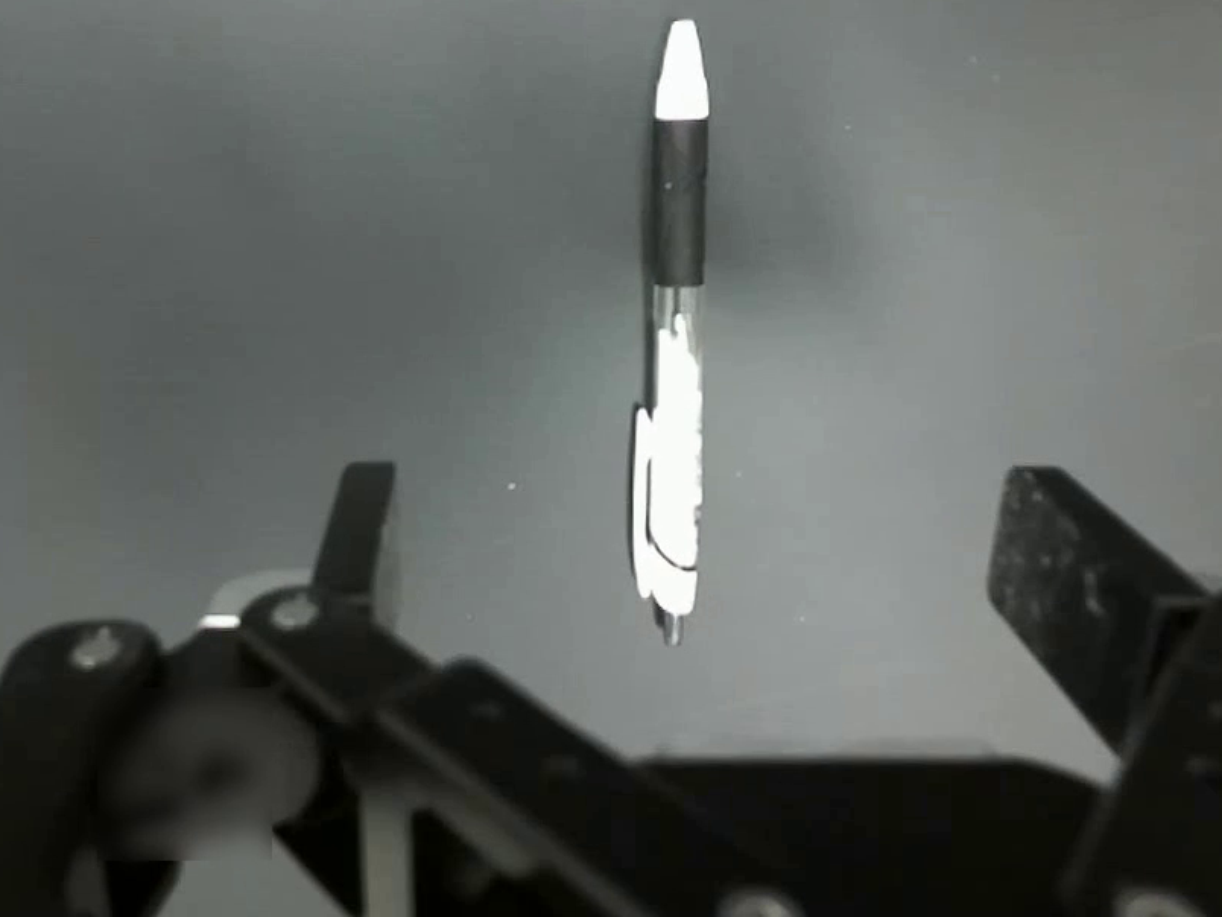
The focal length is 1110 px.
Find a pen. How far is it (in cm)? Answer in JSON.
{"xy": [667, 420], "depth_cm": 25.0}
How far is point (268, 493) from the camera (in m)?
0.260
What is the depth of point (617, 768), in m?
0.086
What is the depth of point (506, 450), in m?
0.256
